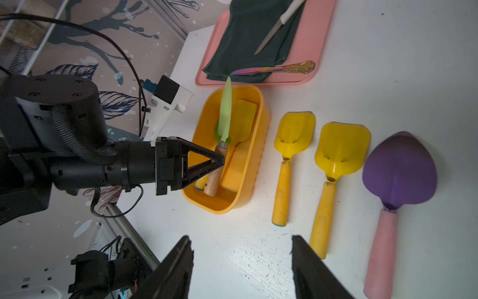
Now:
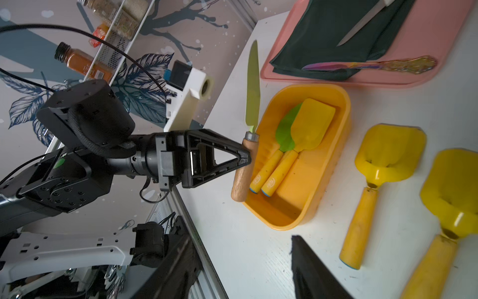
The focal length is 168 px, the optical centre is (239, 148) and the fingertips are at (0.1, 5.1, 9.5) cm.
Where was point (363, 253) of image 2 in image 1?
[287, 213]
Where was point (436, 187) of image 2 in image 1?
[321, 150]
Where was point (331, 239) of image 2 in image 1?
[266, 210]
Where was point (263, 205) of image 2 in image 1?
[208, 198]
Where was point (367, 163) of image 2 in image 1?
[281, 143]
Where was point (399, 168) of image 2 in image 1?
[301, 142]
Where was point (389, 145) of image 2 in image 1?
[293, 127]
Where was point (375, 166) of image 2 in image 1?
[286, 144]
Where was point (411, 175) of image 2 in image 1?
[309, 145]
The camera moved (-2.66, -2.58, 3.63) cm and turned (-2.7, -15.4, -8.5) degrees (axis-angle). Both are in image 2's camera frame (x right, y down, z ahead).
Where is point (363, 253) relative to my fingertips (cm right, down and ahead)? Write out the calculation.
In image 1: (287, 213)
Lens distortion: small
Corrected for the turn = (287, 213) rotated by (2.7, 15.4, 8.5) degrees = (328, 221)
Parallax in x = 328 - 363 = -35 px
Pixels from centre = 328 - 239 = 89 px
Depth = (focal length * move right - pixels from centre * move ahead) / parallax = (168 * (-2.66) - 89 * 3.63) / (-35) = (-446.88 - 323.07) / (-35) = -769.95 / (-35) = 22.0 cm
Right of the camera: about 16.3 cm
Down from the camera: about 12.9 cm
From the fingertips = (right, down, depth) - fingertips = (16.3, 12.9, 22.0) - (0.1, 5.1, 9.5) = (16.2, 7.8, 12.5) cm
Between the fingers? no
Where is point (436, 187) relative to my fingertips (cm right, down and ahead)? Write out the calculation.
In image 1: (321, 150)
Lens distortion: small
Corrected for the turn = (321, 150) rotated by (2.7, 15.4, 8.5) degrees = (386, 160)
Parallax in x = 386 - 436 = -50 px
Pixels from centre = 386 - 239 = 147 px
Depth = (focal length * move right - pixels from centre * move ahead) / parallax = (168 * (-2.66) - 147 * 3.63) / (-50) = (-446.88 - 533.61) / (-50) = -980.49 / (-50) = 19.6 cm
Right of the camera: about 23.1 cm
Down from the camera: about 4.3 cm
From the fingertips = (right, down, depth) - fingertips = (23.1, 4.3, 19.6) - (0.1, 5.1, 9.5) = (23.0, -0.8, 10.1) cm
Between the fingers? no
